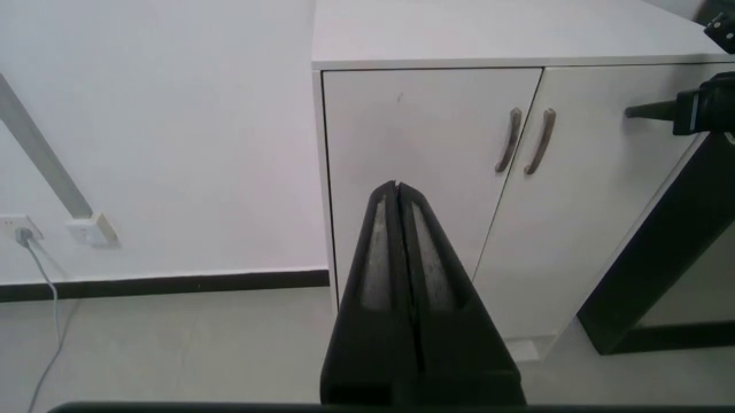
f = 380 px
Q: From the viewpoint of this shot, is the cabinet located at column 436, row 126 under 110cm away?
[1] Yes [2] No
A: 1
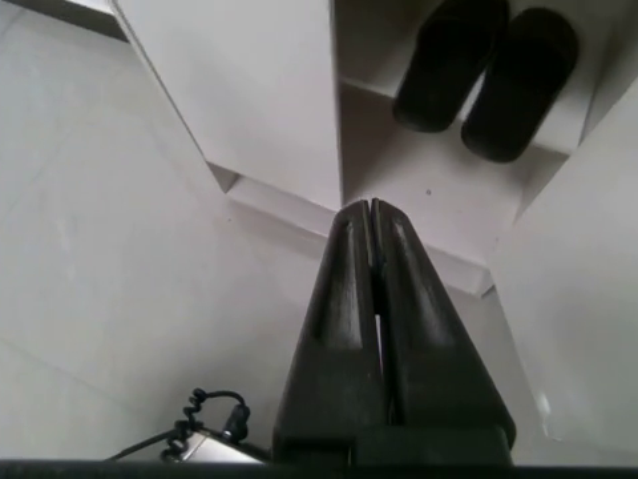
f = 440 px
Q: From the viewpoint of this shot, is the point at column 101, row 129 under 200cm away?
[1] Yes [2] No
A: 1
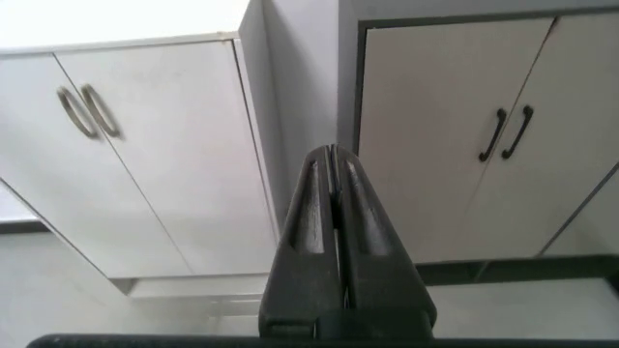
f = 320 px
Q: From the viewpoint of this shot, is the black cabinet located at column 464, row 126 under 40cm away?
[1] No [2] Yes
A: 1
